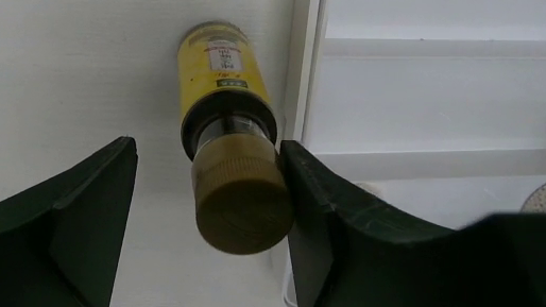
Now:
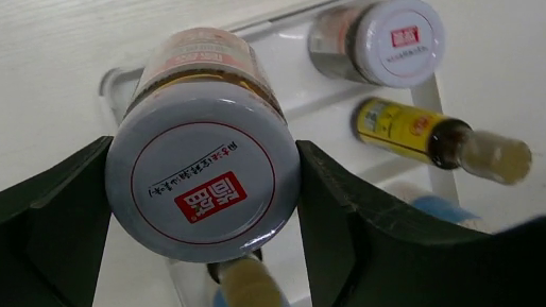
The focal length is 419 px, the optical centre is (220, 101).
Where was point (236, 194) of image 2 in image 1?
moved
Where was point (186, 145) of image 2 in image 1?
moved
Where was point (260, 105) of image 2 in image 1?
moved
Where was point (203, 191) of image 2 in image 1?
moved
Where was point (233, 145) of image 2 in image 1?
moved
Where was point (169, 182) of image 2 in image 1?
moved
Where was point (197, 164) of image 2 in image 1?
moved
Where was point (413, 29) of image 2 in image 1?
out of view
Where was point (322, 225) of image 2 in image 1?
on the gripper
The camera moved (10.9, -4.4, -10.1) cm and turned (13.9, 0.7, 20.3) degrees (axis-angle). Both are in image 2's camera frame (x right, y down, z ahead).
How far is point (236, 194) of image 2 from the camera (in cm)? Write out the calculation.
Match in image 1: it moved, so can't triangulate
Estimated depth ≈ 12.5 cm
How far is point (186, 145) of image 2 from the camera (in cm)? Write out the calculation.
Match in image 1: it moved, so can't triangulate
Estimated depth ≈ 11.8 cm
